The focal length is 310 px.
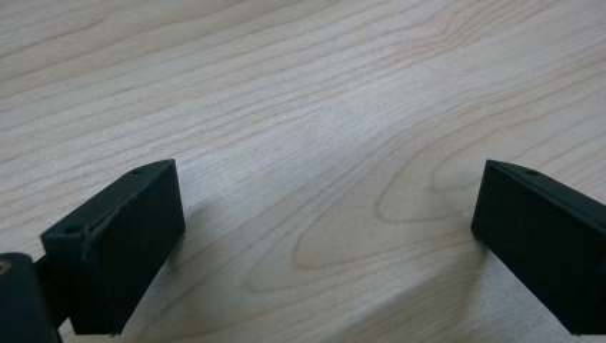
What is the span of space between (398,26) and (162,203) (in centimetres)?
12.2

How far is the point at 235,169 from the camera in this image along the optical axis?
0.107 metres

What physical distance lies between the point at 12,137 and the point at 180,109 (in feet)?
0.195

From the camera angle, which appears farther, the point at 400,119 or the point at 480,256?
the point at 400,119

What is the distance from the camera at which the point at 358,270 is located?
0.304 ft

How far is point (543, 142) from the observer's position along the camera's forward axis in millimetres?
113

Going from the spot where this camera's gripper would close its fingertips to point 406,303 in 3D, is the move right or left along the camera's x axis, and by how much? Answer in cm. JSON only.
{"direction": "right", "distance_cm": 2.0}

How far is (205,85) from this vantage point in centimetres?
12.2

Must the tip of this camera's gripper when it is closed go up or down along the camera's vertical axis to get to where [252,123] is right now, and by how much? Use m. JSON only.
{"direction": "up", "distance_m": 0.020}

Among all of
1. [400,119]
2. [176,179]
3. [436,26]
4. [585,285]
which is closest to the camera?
[585,285]

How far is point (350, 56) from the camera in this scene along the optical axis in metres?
0.130

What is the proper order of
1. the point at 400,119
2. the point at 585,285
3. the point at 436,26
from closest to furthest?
the point at 585,285
the point at 400,119
the point at 436,26

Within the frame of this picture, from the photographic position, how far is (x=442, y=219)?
3.94 inches

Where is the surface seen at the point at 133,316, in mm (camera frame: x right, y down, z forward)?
(-48, 41, 87)

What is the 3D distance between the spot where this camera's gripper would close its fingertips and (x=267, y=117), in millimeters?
32

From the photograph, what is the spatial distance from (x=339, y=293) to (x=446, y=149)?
0.208ft

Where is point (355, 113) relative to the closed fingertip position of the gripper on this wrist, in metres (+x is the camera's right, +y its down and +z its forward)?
(0.010, -0.024, 0.006)

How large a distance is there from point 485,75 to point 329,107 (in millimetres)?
67

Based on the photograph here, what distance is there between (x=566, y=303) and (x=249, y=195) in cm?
8.4

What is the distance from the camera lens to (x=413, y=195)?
0.103m

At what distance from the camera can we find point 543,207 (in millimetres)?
66

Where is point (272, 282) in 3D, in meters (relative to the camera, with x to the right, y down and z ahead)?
(-0.009, 0.032, 0.091)

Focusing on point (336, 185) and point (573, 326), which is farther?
point (336, 185)

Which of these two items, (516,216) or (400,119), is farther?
(400,119)

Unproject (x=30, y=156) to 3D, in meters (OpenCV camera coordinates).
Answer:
(-0.095, -0.005, 0.107)

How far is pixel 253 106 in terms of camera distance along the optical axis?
0.387ft

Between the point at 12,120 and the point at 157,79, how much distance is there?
0.175 feet
